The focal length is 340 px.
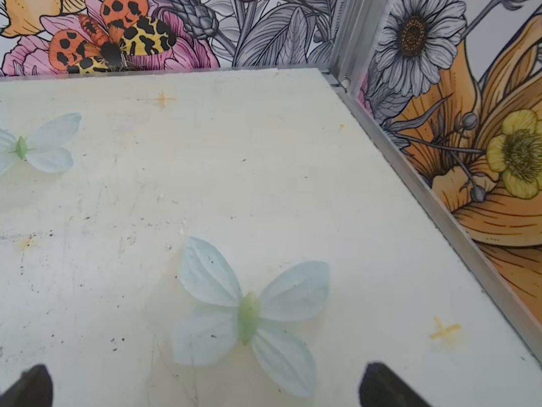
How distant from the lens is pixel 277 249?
0.821 feet

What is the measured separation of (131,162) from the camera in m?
0.275

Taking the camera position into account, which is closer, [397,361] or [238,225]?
[397,361]

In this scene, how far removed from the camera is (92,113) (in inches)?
12.00

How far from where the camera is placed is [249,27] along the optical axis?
41.5 centimetres

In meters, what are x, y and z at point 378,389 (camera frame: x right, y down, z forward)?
(0.026, 0.043, 0.093)

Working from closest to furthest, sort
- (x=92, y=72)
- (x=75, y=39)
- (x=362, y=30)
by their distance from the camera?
(x=75, y=39)
(x=92, y=72)
(x=362, y=30)

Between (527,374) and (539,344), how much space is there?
2.4cm

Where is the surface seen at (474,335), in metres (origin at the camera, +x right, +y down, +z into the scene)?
(0.123, 0.076, 0.241)

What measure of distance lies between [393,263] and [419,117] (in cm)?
20.5

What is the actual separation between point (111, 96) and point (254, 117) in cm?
15.3

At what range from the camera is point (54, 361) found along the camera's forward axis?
172 millimetres

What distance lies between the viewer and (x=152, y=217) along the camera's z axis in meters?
0.245

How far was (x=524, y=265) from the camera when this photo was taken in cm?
32.3

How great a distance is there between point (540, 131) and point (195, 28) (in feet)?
1.125

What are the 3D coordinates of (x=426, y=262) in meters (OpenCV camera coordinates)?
(0.108, 0.039, 0.270)

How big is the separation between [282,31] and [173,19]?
0.460 feet

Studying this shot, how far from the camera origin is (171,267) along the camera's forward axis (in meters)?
0.223

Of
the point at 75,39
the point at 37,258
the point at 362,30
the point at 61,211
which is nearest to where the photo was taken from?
the point at 37,258

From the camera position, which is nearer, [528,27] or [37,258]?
[37,258]

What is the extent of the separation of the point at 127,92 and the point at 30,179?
137mm

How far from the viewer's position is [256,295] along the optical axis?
0.224m
